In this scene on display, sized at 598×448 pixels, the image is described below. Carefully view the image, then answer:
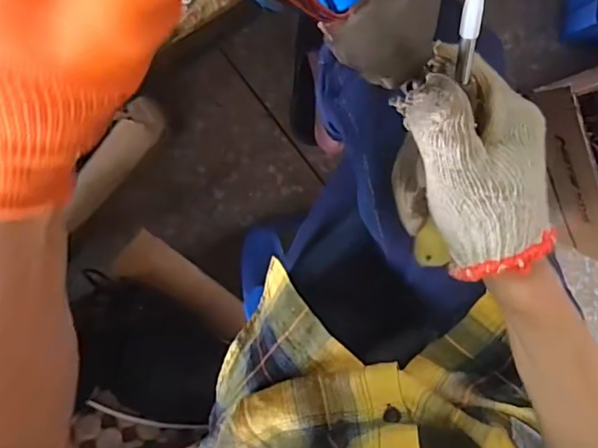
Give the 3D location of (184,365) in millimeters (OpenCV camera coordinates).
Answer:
(-167, 212, 855)

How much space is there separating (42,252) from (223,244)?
2.584 feet

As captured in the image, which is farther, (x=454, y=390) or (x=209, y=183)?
(x=209, y=183)

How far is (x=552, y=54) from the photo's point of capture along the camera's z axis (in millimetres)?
956

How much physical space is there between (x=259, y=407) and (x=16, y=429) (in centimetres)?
17.1

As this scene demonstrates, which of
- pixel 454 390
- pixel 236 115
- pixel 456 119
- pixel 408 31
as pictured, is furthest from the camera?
pixel 236 115

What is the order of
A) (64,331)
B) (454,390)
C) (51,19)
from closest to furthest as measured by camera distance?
1. (51,19)
2. (64,331)
3. (454,390)

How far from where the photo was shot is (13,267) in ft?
0.735

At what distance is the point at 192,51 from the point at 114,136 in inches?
12.62

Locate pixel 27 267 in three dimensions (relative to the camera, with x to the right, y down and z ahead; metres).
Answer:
(-0.107, 0.016, 0.230)

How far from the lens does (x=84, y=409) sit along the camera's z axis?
79.8 cm

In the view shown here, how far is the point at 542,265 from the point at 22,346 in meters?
0.263

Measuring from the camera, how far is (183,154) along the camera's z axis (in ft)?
3.271

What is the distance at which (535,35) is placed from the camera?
947 millimetres

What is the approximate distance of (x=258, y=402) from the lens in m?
0.417

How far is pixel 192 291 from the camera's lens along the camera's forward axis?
2.776 feet

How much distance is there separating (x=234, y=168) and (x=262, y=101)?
5.44 inches

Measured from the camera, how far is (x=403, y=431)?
33.8cm

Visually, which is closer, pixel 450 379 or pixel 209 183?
pixel 450 379

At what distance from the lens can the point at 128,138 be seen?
2.362 ft

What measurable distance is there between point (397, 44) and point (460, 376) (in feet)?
0.980

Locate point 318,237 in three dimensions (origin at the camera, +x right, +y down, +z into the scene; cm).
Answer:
(1.9, 1.1, 46.7)

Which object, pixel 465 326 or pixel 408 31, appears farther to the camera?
pixel 465 326
